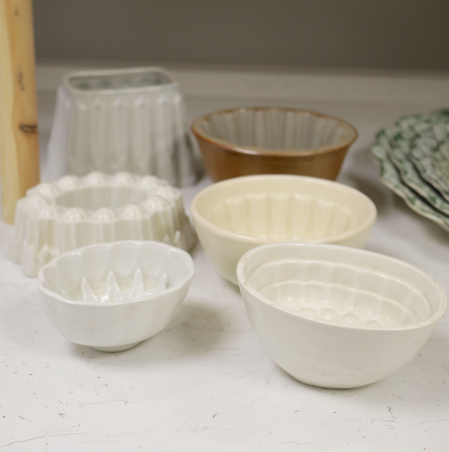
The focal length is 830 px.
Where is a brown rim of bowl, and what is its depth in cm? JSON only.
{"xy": [269, 151], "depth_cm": 90.0}
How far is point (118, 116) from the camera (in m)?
0.96
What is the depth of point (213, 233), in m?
0.73
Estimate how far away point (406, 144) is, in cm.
101.1
